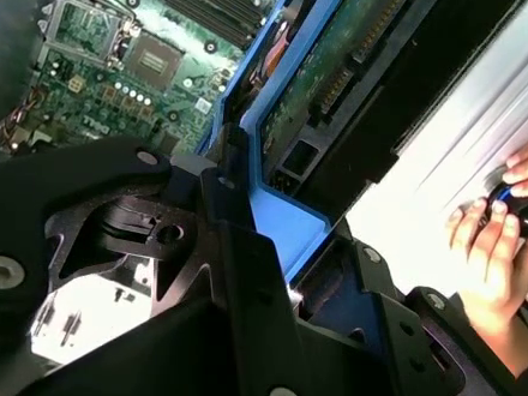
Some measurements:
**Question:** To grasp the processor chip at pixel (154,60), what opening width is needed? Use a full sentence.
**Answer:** The width across the processor chip at pixel (154,60) works out to 43 millimetres.

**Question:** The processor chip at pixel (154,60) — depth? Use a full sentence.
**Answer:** The depth of the processor chip at pixel (154,60) is 422 millimetres.

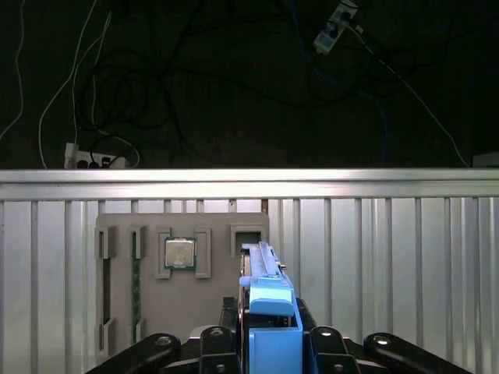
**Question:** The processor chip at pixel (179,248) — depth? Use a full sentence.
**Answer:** The depth of the processor chip at pixel (179,248) is 358 millimetres.

